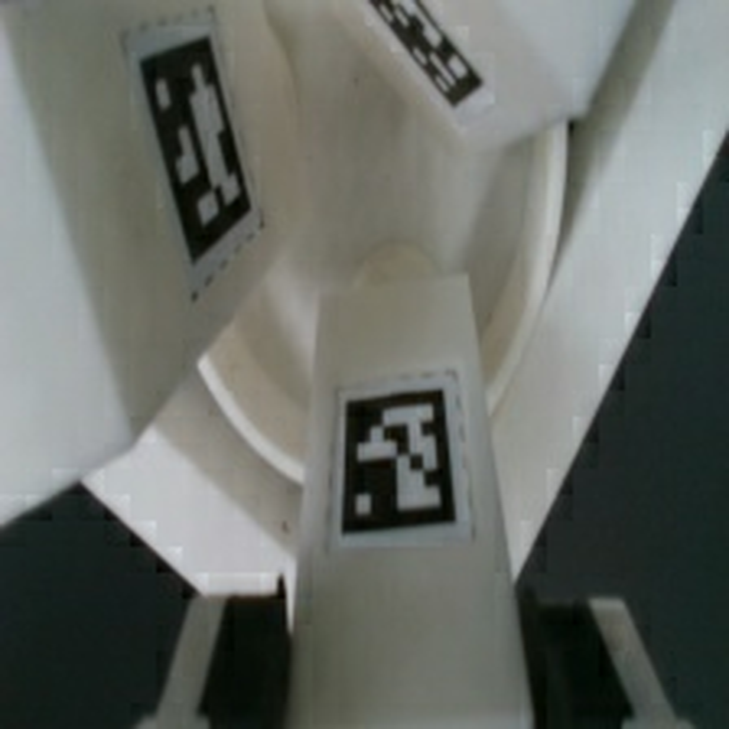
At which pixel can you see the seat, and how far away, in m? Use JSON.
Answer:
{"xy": [261, 424], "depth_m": 0.142}

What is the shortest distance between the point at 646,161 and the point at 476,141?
45mm

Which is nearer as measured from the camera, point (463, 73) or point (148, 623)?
point (463, 73)

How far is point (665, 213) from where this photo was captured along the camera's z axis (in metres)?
0.12

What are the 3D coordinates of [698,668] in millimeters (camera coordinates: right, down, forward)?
(115, 61, 180)

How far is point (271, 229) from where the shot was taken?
0.373ft

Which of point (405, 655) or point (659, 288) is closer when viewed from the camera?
point (405, 655)

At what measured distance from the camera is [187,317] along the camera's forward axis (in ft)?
0.29

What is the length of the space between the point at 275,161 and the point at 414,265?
4.6 centimetres

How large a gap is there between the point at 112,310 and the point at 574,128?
11.9 centimetres

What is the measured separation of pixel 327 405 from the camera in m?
0.09

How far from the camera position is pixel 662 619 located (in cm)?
17.7

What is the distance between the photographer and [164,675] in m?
0.20

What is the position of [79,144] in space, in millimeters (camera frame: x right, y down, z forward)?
(-40, -17, 71)

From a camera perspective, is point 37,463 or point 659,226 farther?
point 659,226

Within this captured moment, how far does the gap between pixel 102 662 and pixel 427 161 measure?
0.529ft

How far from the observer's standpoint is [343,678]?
2.64 inches

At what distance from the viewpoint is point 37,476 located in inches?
2.95
